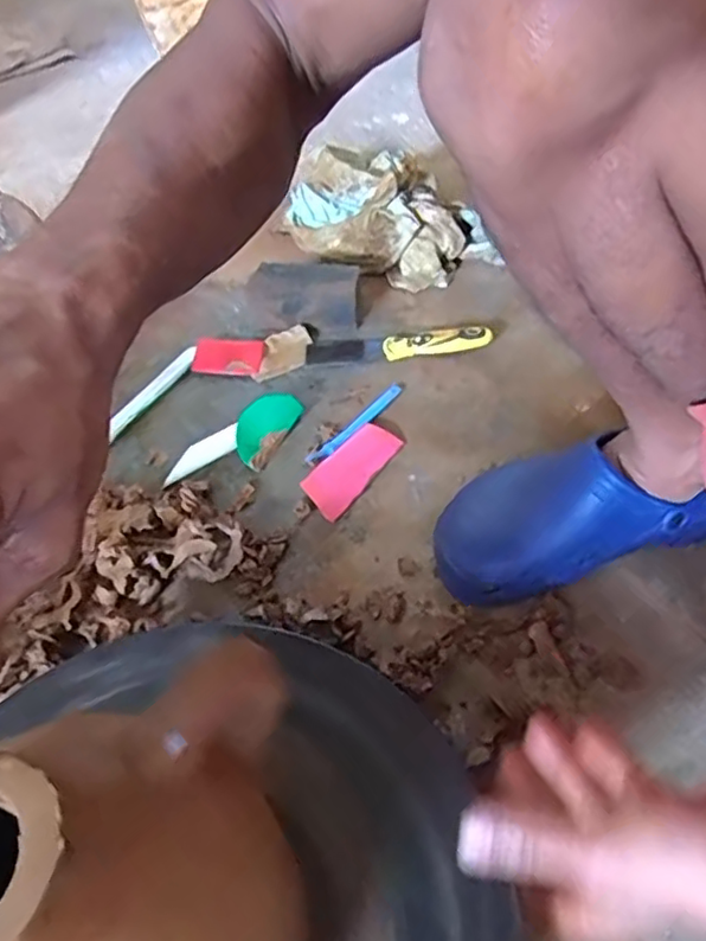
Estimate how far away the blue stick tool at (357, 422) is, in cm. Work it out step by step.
Opposite edges: (310, 463), (402, 387)
Real span across the line of sight ≈ 11.6 cm
Span in pixels = √((402 − 310)² + (463 − 387)²) = 119 px
Focal length ≈ 700 px
Distance from the camera = focal length × real span / span in pixels = 700 × 11.6 / 119 = 68.2 cm
